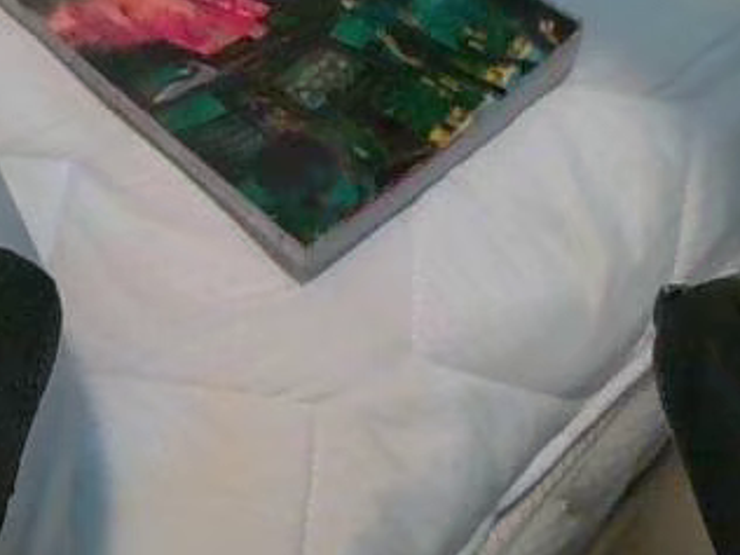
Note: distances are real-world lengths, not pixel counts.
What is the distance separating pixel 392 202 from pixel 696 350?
249mm

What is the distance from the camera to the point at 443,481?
329 millimetres

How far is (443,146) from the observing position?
1.141 feet

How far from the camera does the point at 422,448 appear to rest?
1.073 feet

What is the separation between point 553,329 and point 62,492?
7.21 inches

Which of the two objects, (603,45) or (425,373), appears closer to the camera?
(425,373)

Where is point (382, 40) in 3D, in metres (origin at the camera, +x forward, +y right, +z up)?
(0.363, 0.004, 0.089)

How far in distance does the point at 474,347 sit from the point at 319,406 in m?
0.059

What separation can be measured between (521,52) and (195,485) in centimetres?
19.7

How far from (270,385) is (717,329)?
23.6 centimetres

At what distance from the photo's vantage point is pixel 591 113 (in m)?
0.375

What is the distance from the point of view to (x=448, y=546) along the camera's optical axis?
1.096ft

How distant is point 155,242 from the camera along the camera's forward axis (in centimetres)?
33.6

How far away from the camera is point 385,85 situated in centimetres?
35.5

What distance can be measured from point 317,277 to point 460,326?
5.2cm

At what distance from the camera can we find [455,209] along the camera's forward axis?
352mm

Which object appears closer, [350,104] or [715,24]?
[350,104]

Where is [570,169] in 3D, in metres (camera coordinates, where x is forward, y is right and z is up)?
(0.367, 0.074, 0.040)

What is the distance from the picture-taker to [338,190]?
338 mm

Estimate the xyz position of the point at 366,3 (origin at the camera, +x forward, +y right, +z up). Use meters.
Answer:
(0.371, -0.002, 0.106)

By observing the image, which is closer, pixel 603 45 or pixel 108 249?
pixel 108 249
